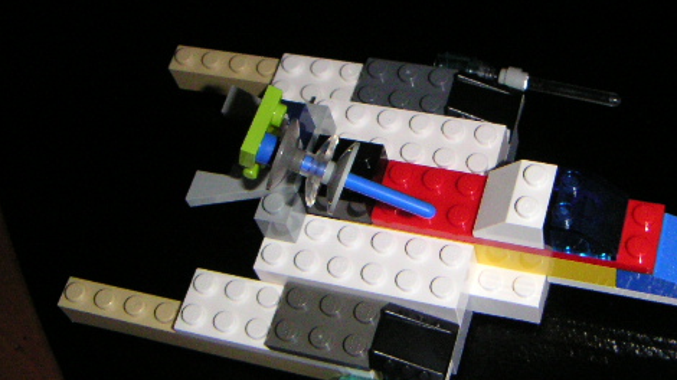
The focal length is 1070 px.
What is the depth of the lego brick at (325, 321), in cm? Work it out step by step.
Opposite edges: (273, 314), (373, 336)
True span ≈ 2.3 cm
Apparent span = √((373 − 273)² + (336 − 314)²) = 102 px
Distance = focal length × true span / apparent span = 1070 × 2.3 / 102 = 24.1 cm
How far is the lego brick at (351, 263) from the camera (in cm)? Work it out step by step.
Opposite edges: (263, 241), (469, 288)
True span ≈ 4.9 cm
Apparent span = √((469 − 263)² + (288 − 241)²) = 211 px
Distance = focal length × true span / apparent span = 1070 × 4.9 / 211 = 24.8 cm
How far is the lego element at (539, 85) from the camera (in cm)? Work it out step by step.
Opposite edges: (436, 60), (619, 105)
True span ≈ 4.8 cm
Apparent span = √((619 − 436)² + (105 − 60)²) = 188 px
Distance = focal length × true span / apparent span = 1070 × 4.8 / 188 = 27.3 cm
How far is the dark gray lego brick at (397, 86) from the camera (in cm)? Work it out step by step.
Opposite edges: (358, 78), (450, 91)
True span ≈ 2.3 cm
Apparent span = √((450 − 358)² + (91 − 78)²) = 93 px
Distance = focal length × true span / apparent span = 1070 × 2.3 / 93 = 26.5 cm
